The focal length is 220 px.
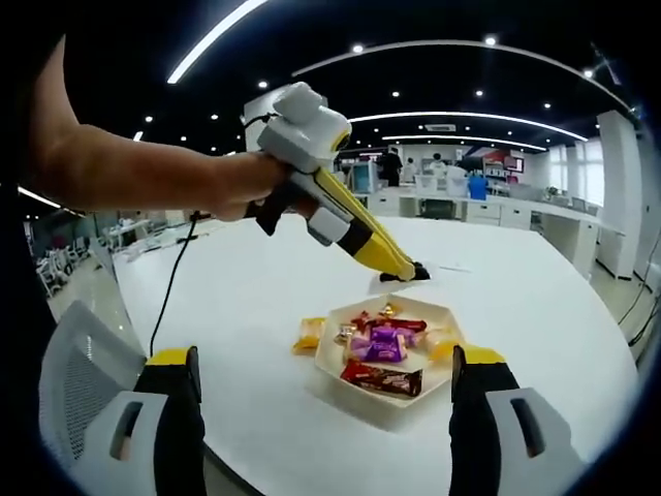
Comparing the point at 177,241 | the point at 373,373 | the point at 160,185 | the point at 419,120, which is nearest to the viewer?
the point at 160,185

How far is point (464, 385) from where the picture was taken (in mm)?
63

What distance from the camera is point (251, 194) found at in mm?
196

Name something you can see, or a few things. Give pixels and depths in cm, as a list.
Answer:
- purple sweet (381, 347): 26.0 cm
- white round table (238, 310): 41.4 cm
- red-brown bar (380, 377): 22.0 cm

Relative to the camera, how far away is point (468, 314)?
0.323 metres

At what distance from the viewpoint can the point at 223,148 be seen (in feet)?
16.029

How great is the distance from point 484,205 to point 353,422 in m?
2.410

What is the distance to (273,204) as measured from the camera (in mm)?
180

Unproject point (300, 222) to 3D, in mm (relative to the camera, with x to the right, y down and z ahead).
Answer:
(-150, -171, 1222)

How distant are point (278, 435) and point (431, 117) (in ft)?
20.381

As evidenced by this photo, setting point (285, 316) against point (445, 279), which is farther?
point (445, 279)

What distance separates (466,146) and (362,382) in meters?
6.975

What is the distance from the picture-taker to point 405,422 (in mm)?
170

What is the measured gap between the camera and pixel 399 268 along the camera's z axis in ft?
0.652

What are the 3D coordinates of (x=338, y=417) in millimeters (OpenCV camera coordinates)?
(13, 181, 189)

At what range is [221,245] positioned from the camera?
921 millimetres

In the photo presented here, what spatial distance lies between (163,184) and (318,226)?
0.160 metres

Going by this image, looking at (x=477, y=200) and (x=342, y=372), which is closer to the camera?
(x=342, y=372)
